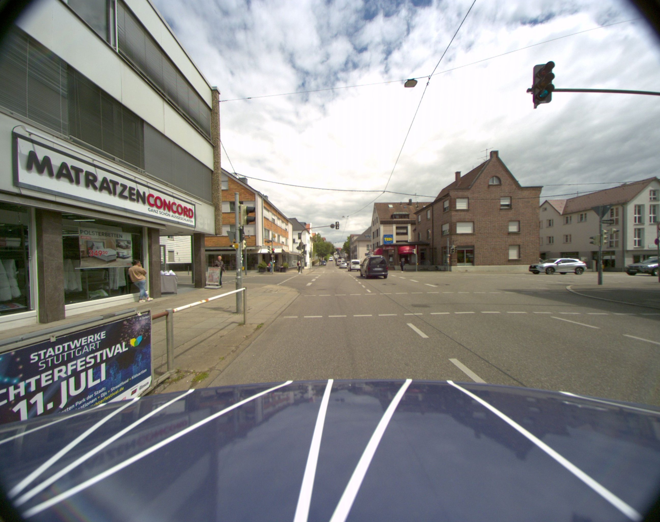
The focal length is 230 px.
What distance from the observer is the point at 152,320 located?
644 centimetres

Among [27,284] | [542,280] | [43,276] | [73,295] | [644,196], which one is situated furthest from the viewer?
[644,196]

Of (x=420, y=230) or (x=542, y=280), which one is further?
(x=420, y=230)

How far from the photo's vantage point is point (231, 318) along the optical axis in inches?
267

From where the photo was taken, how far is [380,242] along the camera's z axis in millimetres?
52688

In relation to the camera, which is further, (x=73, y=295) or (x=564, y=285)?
(x=564, y=285)

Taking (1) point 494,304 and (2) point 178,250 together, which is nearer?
(1) point 494,304

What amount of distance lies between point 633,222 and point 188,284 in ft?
150

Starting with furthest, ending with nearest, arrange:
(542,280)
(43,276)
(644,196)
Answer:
(644,196), (542,280), (43,276)

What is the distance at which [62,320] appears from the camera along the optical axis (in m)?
5.88

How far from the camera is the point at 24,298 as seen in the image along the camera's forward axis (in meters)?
5.87

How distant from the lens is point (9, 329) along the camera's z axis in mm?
5064

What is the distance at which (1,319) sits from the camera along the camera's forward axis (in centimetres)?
533

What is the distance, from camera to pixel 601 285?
13.5 meters

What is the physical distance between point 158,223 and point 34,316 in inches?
166

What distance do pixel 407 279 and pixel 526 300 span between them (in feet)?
30.8

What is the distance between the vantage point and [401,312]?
24.4 feet

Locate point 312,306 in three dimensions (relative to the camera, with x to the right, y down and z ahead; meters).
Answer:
(-0.71, 1.63, 8.77)

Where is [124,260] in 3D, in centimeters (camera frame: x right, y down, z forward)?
(-712, -11, 798)

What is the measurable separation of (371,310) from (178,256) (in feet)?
108

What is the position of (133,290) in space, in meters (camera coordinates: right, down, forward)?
(-6.84, 0.92, 8.00)

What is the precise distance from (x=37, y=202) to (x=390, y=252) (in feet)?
116

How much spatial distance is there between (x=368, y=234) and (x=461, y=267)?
47.2 metres
